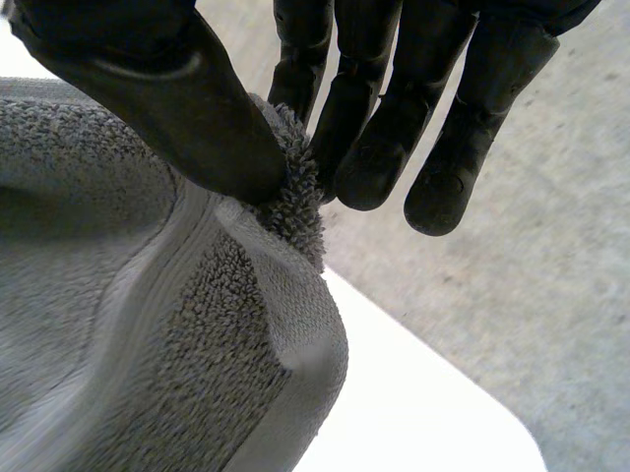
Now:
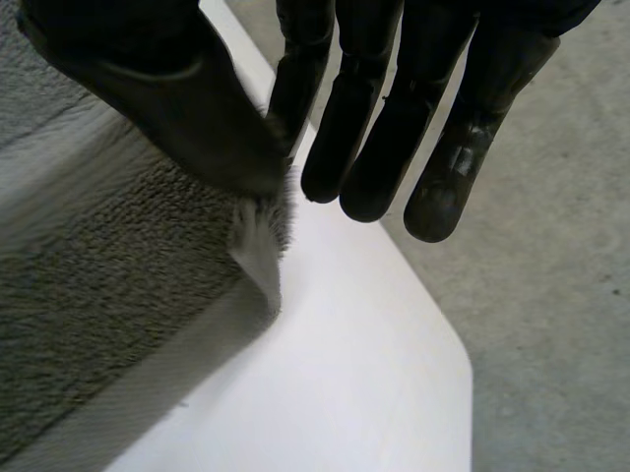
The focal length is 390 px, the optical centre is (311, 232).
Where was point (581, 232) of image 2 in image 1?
[580, 284]
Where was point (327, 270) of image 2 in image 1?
[374, 397]
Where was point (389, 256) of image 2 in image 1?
[419, 355]
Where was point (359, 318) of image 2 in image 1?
[418, 434]
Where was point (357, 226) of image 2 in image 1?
[383, 337]
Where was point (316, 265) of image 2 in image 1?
[364, 396]
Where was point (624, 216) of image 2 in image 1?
[611, 261]
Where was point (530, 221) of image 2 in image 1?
[532, 287]
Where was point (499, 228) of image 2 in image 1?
[508, 300]
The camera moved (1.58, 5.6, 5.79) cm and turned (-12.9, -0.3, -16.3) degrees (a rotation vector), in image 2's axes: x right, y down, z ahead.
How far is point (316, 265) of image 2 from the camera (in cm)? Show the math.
In image 1: (364, 396)
Lens distortion: small
Corrected for the turn = (364, 396) rotated by (12.9, 0.3, 16.3) degrees = (329, 309)
Parallax in y = 309 - 265 = 44 px
Pixels from centre = 309 - 232 = 77 px
Depth = (focal length · move down - pixels from centre · move ahead) / parallax = (390 · 5.6 - 77 · 5.79) / 44 = (2184 - 445.83) / 44 = 1738.17 / 44 = 39.5 cm
